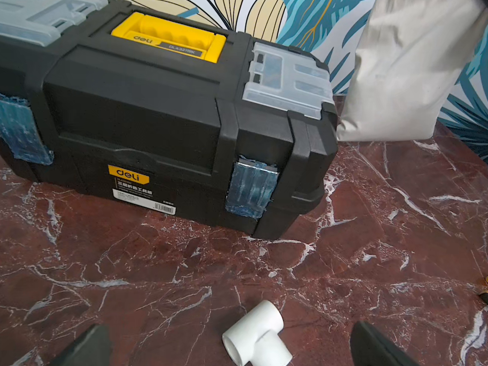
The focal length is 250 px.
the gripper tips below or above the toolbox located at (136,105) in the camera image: below
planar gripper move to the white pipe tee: 1.0 inches to the right, then 6.2 inches down
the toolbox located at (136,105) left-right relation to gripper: left
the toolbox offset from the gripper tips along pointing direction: 7.0 inches
